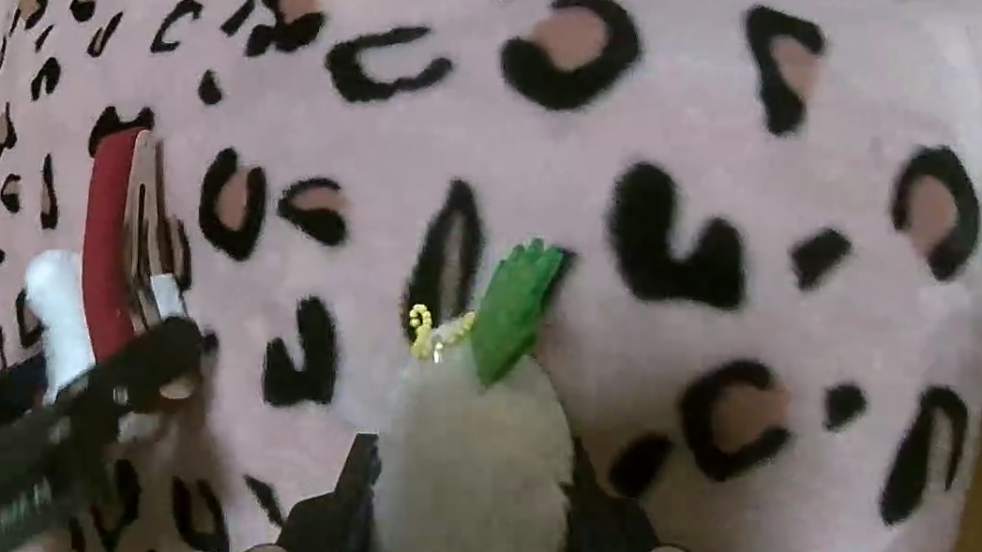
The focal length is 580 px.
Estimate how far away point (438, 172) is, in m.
0.152
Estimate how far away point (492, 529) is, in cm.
10.0
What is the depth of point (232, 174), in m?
0.179
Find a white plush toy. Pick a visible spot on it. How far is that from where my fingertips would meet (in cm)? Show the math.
Where the fingertips would meet: at (471, 452), depth ~ 12.9 cm
White plush toy: at (468, 498), depth ~ 10.3 cm
Ahead = object depth - fingertip depth = 10.3 - 12.9 = -2.6 cm
Right of the fingertips ~ -0.1 cm
Down from the fingertips ~ 0.2 cm
Distance = sqrt(ahead**2 + right**2 + down**2) = sqrt((-2.6)**2 + (-0.1)**2 + 0.2**2) = 2.6 cm
